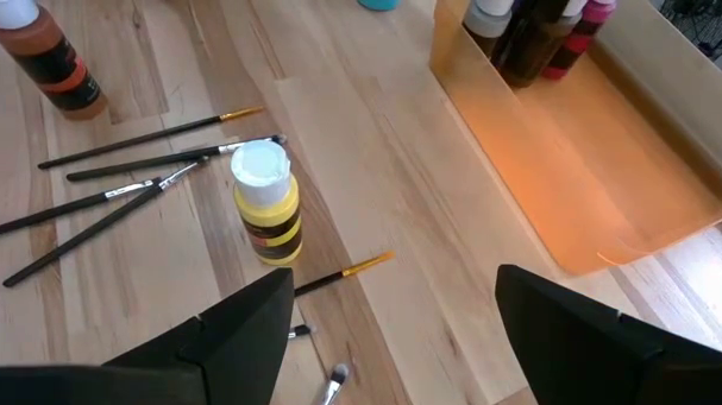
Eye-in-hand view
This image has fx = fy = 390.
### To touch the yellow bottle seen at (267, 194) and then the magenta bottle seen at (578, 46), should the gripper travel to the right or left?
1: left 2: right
2

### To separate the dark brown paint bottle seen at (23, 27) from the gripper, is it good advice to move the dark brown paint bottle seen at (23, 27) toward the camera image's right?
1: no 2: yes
1

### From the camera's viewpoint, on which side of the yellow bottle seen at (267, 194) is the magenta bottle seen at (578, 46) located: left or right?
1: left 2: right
2

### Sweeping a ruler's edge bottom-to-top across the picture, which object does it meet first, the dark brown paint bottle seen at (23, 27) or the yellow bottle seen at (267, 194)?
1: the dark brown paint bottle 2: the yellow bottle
2

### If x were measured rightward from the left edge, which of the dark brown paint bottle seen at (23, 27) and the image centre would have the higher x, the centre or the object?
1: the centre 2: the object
1

